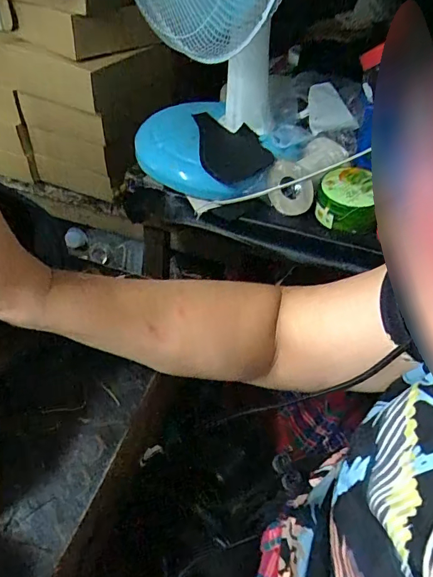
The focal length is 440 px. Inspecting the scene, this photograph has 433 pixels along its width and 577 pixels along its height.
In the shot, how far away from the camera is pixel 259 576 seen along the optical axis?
0.335m

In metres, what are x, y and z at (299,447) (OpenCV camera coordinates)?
(0.088, 0.170, 0.468)

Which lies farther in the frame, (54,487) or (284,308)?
(284,308)

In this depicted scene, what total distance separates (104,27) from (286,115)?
357mm

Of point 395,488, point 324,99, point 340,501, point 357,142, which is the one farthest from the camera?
point 324,99

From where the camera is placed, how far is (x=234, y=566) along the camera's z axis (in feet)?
1.104

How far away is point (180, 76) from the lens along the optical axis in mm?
887

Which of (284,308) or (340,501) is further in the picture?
(284,308)

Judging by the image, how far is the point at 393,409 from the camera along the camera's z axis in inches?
10.05

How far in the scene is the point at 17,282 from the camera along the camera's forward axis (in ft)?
0.889

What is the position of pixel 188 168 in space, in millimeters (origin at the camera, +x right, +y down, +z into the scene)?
(-45, -196, 716)

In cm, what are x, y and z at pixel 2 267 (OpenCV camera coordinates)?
(-12.8, -1.3, 26.4)

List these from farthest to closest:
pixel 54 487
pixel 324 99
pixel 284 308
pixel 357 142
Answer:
pixel 324 99, pixel 357 142, pixel 284 308, pixel 54 487

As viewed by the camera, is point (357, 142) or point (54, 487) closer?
point (54, 487)

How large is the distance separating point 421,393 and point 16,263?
25.1cm

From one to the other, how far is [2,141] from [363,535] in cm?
102.1

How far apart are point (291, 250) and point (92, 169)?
21.73 inches

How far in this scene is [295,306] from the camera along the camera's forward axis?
359 mm

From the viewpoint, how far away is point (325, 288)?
357 millimetres

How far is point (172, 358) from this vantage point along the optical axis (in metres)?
0.339

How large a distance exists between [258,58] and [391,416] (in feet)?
2.005

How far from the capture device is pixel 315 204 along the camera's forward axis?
663 millimetres

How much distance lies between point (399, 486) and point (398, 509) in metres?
0.013
